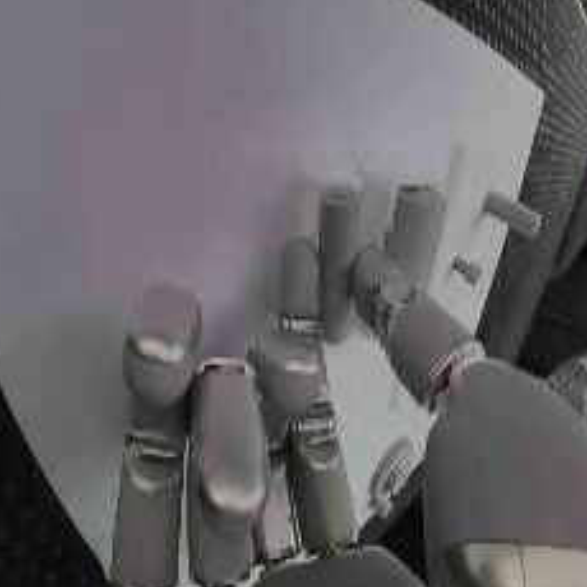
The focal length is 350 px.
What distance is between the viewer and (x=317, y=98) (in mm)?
123

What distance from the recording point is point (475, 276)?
216mm

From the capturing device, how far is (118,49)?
8.0cm

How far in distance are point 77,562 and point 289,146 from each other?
0.174m

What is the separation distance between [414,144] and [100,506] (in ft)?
0.653

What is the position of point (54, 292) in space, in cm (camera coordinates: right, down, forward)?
(-7.1, -0.2, 9.1)

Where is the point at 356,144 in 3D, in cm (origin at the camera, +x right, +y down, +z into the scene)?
(2.6, -5.2, 14.3)

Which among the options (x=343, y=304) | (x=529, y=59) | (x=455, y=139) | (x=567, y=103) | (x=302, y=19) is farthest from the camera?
(x=567, y=103)

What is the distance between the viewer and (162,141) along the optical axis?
3.83 inches

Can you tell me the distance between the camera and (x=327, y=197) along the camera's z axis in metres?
0.123

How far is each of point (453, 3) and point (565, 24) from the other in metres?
0.230

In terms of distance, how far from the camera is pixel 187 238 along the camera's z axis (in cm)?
11.4

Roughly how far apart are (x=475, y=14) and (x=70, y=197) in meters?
0.212

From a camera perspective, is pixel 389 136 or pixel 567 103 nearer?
pixel 389 136

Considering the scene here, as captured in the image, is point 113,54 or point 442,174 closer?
point 113,54

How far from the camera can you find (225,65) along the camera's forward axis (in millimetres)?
100

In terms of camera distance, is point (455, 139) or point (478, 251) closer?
point (455, 139)

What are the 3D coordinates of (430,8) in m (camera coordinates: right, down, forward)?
(0.059, -0.111, 0.136)

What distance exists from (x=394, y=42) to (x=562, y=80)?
305mm

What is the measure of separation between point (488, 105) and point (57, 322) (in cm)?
24.9

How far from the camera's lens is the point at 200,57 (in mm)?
95

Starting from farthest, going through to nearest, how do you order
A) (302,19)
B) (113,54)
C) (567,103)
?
(567,103) → (302,19) → (113,54)

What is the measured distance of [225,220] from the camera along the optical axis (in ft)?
0.394
